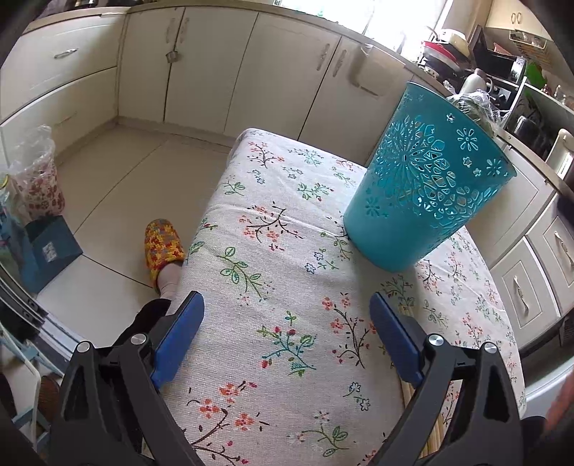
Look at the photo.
Compute the depth of the spot at pixel (435, 330) in camera coordinates. Tell me briefly.
Answer:
It's roughly 168 millimetres from the lens.
i need the depth for the spot at pixel (436, 147)
Tell me briefly.
Answer:
119 millimetres from the camera.
What's the camera depth reading for the floral white tablecloth at (272, 272)? Tell me briefly.
Answer:
156 millimetres, roughly.
Assess if the spot at pixel (351, 92) is at a larger distance from the camera than the spot at pixel (314, 285).
Answer:
yep
